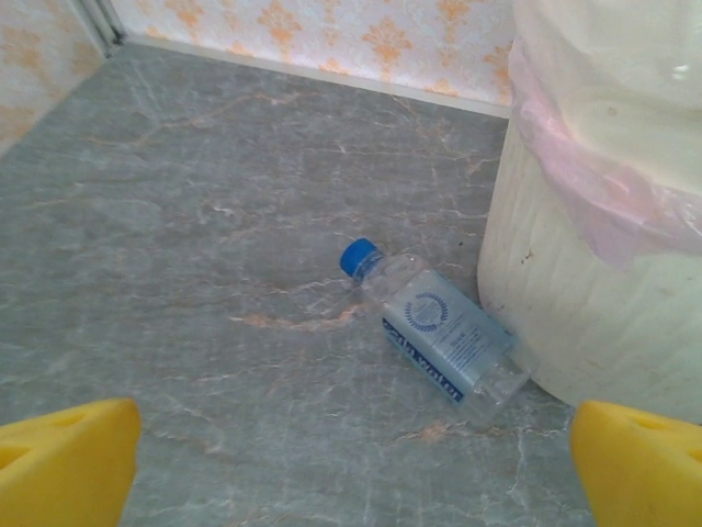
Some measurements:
1. Are the gripper and the blue cap aligned to within 0.04 meters?
nope
2. Is the separation between the bottle and the tool tip below 0.4 meters?
yep
3. Estimate how far from the lens the blue label near 398,339 is. Answer in a sentence.
The range from the camera to the blue label near 398,339 is 0.306 meters.
4. Relative to my gripper, is the blue label near 398,339 on the left or the right? Answer in a sentence.
From the hand's current position, the blue label near 398,339 is to the right.
5. What advance is still needed to bring the fingertips level with the blue cap? Answer in a sentence.
The forward offset of the blue cap from the gripper's fingertips along the tool axis is 0.238 meters.
